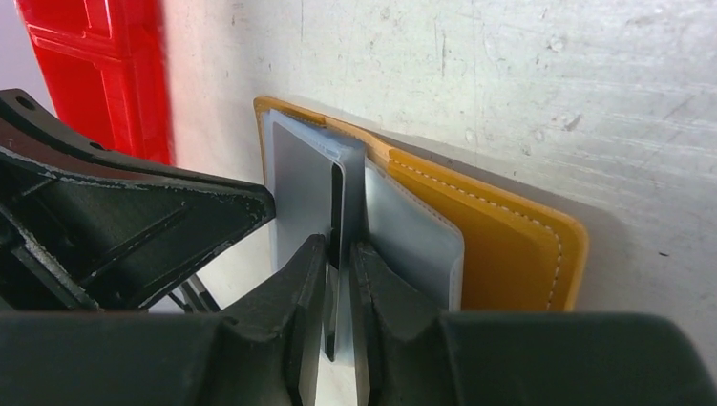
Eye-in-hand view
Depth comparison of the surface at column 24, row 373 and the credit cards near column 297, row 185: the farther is the credit cards near column 297, row 185.
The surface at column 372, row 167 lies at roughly 5 inches from the camera.
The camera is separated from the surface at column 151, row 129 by 14 inches.
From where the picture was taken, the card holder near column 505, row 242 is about 4 inches away.
